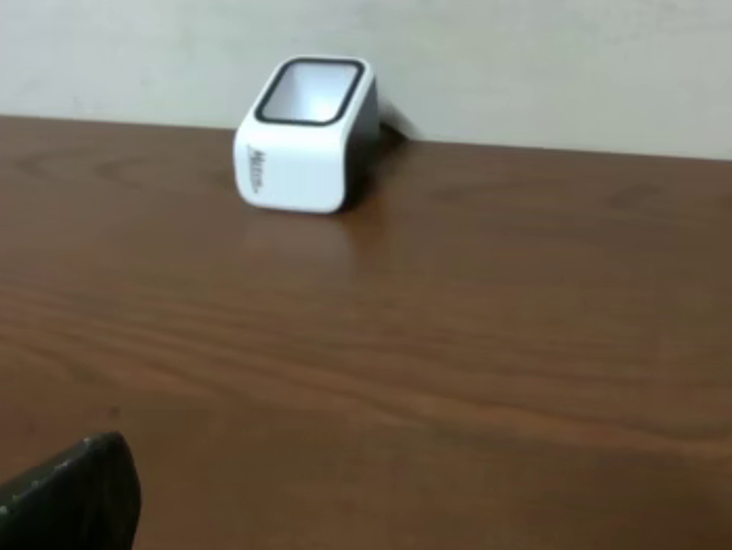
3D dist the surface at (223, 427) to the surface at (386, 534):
10.5 centimetres
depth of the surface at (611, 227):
47.1 centimetres
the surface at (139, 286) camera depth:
46.7 centimetres
